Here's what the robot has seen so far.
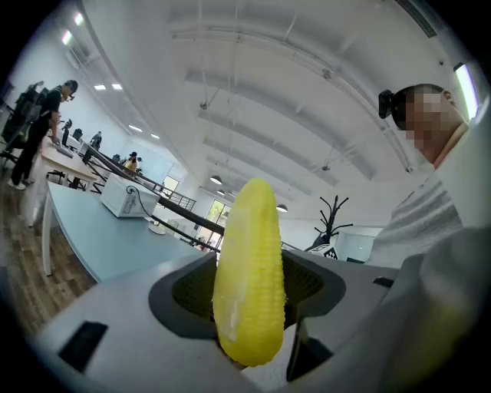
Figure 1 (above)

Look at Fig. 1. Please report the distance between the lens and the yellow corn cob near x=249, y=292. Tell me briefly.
I'd estimate 0.06 metres.
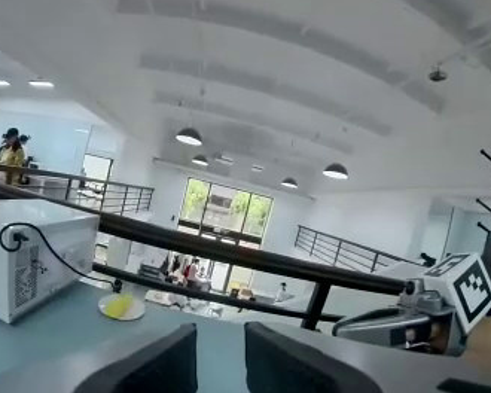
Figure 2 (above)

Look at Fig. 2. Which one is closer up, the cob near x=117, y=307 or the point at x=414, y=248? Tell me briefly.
I'd say the cob near x=117, y=307.
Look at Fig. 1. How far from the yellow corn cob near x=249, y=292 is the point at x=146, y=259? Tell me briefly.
0.69 metres
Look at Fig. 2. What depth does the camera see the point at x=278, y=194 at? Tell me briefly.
That's 7.31 metres.
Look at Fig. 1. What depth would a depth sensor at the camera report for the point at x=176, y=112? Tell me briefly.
I'd estimate 2.49 metres.
